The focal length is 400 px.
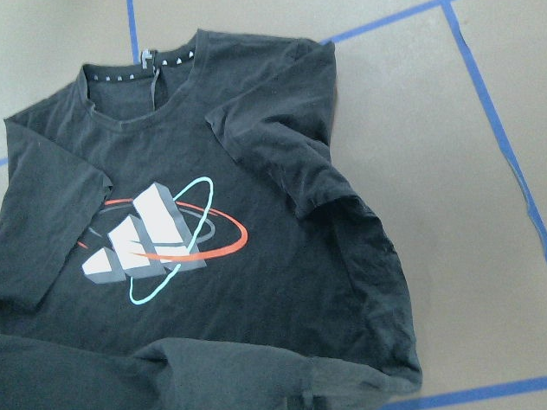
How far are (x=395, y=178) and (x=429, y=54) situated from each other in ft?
0.488

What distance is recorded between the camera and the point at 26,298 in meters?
0.498

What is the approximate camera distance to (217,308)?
432 millimetres

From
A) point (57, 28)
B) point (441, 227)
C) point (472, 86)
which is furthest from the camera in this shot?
point (57, 28)

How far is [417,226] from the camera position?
39.8cm

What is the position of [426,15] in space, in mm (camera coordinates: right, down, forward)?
(174, -217, 455)

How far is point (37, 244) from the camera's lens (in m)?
0.514

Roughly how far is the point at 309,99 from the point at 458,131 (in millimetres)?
162

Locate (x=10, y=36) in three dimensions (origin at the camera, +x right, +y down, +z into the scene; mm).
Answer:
(-436, -280, 659)

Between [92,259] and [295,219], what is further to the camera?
[92,259]

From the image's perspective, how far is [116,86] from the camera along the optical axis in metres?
0.556

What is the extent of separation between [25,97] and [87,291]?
338 millimetres

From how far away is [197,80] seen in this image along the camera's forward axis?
0.522m

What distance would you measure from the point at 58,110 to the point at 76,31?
0.452 feet

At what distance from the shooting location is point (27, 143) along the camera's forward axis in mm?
574

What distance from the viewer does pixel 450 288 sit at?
375 mm

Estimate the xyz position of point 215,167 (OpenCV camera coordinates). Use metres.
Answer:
(-0.070, -0.045, 0.480)

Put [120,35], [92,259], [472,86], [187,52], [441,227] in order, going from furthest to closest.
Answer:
[120,35]
[187,52]
[92,259]
[472,86]
[441,227]

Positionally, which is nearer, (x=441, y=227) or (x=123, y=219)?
(x=441, y=227)

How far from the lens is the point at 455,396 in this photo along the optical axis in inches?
13.83

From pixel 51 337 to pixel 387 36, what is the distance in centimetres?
53.4

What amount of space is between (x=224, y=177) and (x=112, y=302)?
196 mm

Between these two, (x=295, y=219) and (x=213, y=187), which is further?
(x=213, y=187)
